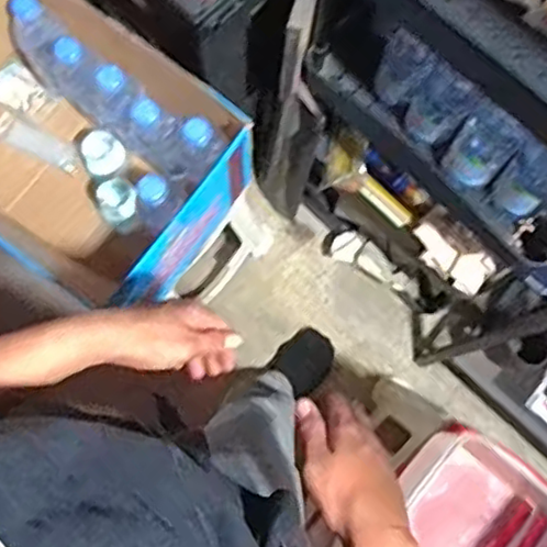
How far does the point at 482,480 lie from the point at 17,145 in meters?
0.817

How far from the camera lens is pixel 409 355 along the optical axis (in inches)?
56.11

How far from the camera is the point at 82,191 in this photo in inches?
40.00

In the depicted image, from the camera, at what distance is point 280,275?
1.448 m

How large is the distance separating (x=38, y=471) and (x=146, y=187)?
18.27 inches

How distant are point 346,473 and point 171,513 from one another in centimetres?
17.7

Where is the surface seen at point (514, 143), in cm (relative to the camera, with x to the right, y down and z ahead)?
(28.2, -15.4, 78.3)

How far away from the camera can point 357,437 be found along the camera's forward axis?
59.2 centimetres

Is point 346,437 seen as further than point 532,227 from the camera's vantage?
No

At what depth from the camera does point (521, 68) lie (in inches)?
25.15

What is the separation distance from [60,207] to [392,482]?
0.665 m

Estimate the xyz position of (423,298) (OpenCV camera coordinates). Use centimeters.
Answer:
(29.6, 4.1, 137.6)

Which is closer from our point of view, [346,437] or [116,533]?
[116,533]

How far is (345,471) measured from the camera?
1.862 feet

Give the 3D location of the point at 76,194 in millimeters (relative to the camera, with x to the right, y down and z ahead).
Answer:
(-296, -121, 1015)

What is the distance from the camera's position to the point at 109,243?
39.22 inches

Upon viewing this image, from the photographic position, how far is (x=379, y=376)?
1418 millimetres

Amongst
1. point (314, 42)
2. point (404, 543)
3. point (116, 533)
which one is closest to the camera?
point (116, 533)

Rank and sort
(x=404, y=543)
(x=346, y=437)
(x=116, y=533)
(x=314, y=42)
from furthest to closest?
(x=314, y=42) → (x=346, y=437) → (x=404, y=543) → (x=116, y=533)

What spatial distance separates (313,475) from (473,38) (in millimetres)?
424

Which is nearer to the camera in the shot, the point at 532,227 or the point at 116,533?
the point at 116,533

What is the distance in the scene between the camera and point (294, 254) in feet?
4.761

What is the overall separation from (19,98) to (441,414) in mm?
800
